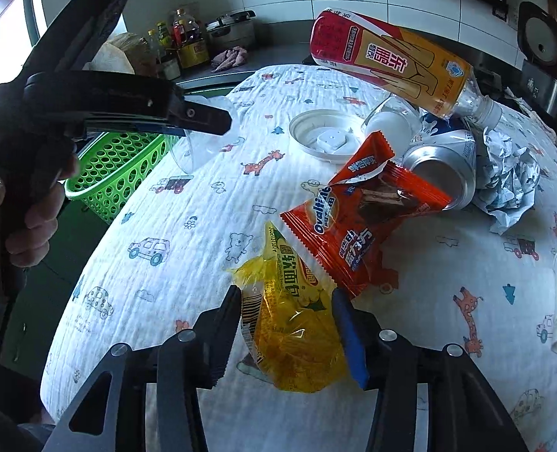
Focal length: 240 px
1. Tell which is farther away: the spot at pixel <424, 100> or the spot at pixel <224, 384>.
The spot at pixel <424, 100>.
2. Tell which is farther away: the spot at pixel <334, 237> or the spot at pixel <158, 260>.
The spot at pixel <158, 260>.
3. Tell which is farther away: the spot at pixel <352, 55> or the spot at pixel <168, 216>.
The spot at pixel <168, 216>.
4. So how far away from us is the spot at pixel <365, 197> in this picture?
14.3 centimetres.
